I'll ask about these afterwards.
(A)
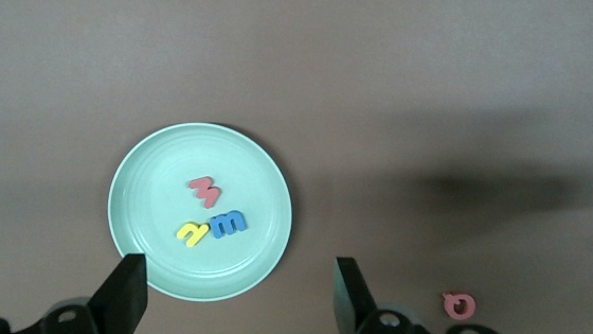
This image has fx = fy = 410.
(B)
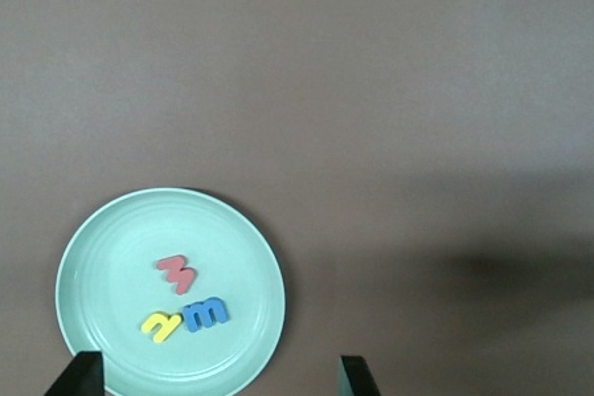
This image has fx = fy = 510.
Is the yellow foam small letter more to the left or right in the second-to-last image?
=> left
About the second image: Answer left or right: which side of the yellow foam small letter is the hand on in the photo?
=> right
